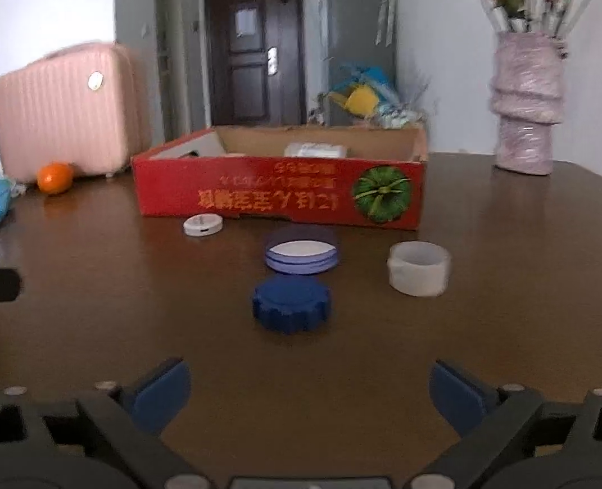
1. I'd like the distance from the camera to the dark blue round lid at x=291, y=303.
around 26.9 centimeters
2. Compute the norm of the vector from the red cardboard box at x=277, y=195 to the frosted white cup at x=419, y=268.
around 19.1 centimeters
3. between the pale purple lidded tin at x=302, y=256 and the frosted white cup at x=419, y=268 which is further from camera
the pale purple lidded tin
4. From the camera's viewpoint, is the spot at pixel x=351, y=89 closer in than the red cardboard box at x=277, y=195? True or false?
false
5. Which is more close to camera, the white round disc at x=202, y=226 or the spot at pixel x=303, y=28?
the white round disc at x=202, y=226
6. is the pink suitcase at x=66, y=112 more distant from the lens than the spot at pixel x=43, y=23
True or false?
false
